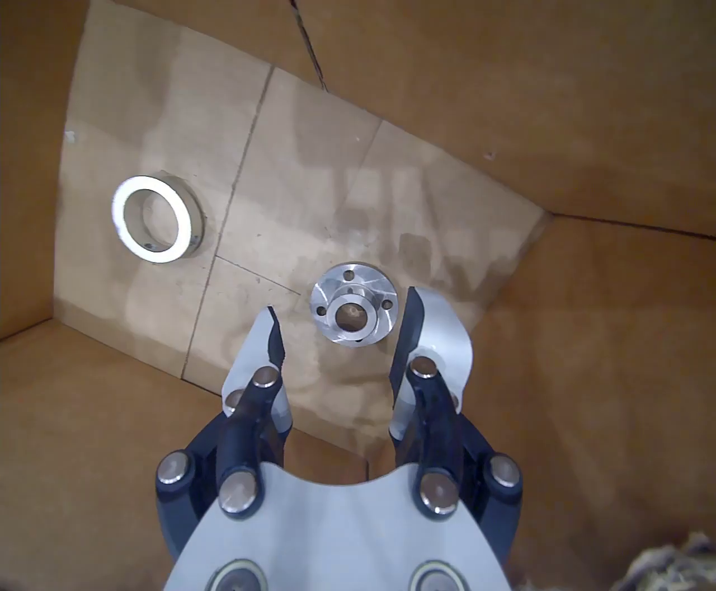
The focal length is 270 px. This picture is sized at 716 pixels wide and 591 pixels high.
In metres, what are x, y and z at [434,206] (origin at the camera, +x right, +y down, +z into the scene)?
(0.047, -0.049, 0.161)

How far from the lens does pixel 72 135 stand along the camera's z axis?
0.502 feet

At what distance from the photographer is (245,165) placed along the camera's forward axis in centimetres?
15.9

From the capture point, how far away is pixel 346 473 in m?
0.22

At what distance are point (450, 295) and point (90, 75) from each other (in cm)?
25.9

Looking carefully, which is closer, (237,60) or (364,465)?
(237,60)

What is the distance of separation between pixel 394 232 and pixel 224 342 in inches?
5.83

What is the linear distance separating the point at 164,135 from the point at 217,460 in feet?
0.59

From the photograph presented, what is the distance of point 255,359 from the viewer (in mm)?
93

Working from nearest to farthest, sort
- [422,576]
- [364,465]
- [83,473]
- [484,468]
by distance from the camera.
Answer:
[422,576], [484,468], [83,473], [364,465]

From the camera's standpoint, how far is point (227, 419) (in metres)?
0.07

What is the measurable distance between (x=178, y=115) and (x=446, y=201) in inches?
6.45

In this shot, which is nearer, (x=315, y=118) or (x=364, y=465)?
(x=315, y=118)

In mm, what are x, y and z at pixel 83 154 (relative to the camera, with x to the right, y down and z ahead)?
(-172, -85, 158)

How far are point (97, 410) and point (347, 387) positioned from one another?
168 millimetres

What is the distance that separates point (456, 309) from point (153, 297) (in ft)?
0.71

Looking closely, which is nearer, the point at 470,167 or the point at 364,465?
the point at 470,167

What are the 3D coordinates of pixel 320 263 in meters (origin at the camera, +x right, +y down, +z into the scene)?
(-0.023, -0.016, 0.179)

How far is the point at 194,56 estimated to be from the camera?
13.8 centimetres

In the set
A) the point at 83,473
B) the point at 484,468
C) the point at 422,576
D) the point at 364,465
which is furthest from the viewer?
the point at 364,465

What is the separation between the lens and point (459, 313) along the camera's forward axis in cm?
18.7

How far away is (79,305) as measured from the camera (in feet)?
0.64

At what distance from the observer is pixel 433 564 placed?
48 mm
